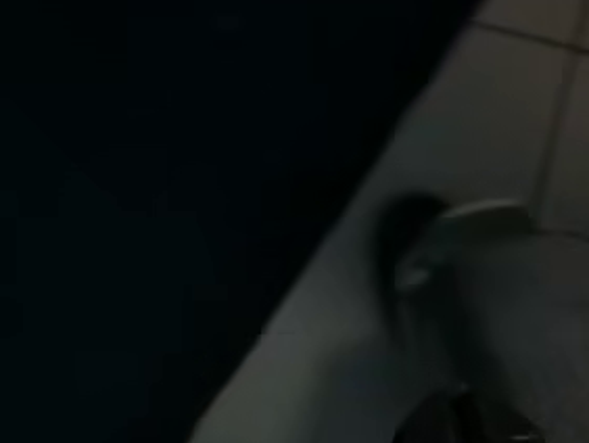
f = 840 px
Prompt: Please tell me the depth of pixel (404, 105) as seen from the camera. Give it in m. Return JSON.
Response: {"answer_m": 0.639}

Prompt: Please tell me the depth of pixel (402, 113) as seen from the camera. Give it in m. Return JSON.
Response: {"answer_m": 0.643}

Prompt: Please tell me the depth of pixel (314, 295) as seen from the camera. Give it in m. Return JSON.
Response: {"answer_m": 0.670}

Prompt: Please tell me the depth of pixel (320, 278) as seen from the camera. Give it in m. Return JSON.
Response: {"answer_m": 0.669}

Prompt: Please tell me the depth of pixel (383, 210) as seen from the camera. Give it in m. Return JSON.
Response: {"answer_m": 0.653}

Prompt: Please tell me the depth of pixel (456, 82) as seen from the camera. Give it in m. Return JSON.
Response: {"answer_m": 0.632}

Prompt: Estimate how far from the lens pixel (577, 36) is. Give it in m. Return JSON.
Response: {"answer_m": 0.618}

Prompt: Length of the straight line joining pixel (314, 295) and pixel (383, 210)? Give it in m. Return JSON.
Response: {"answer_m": 0.088}

